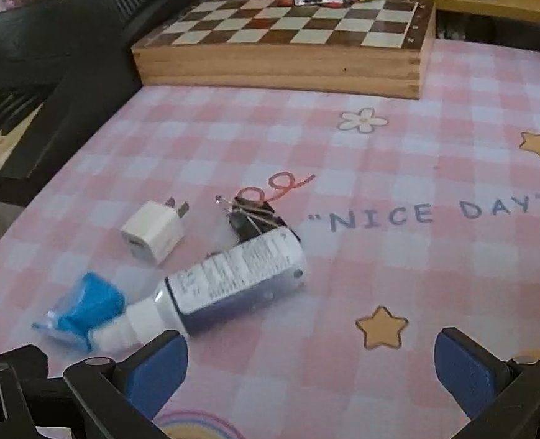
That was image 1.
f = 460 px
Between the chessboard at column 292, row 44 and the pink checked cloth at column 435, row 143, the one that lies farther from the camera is the chessboard.
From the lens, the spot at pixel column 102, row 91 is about 0.430 metres away.
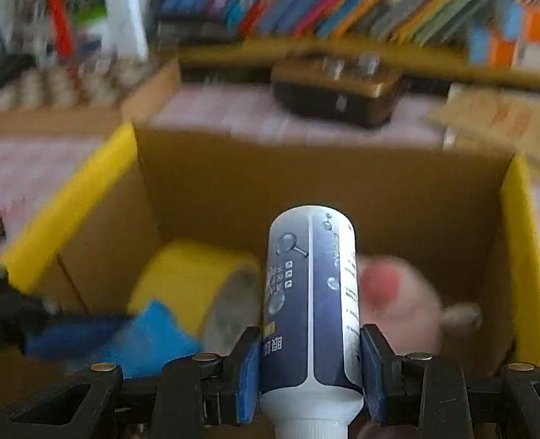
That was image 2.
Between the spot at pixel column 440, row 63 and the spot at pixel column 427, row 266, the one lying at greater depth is the spot at pixel column 440, row 63.
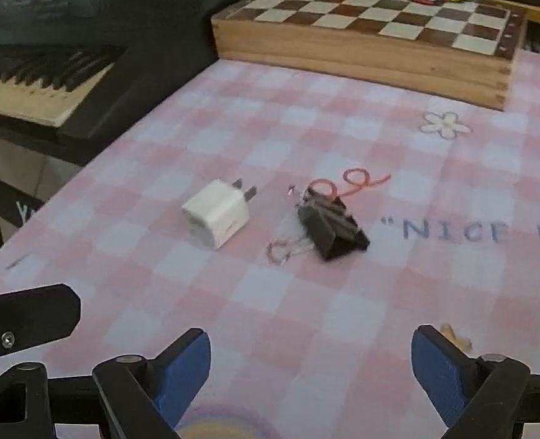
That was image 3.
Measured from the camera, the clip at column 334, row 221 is 0.250 metres away.
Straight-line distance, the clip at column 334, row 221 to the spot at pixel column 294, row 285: 0.041 metres.
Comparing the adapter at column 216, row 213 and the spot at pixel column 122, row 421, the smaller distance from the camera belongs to the spot at pixel column 122, row 421.
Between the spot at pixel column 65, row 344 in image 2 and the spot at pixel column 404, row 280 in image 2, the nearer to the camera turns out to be the spot at pixel column 65, row 344 in image 2.
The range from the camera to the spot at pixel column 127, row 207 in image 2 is 0.290 metres.
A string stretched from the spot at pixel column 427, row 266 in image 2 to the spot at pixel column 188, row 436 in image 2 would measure 0.239 metres.
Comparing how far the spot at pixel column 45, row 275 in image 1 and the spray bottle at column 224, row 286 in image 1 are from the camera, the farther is the spot at pixel column 45, row 275 in image 1.
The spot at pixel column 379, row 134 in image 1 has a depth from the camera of 0.338 metres.
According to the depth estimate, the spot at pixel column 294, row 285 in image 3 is 0.242 metres from the camera.
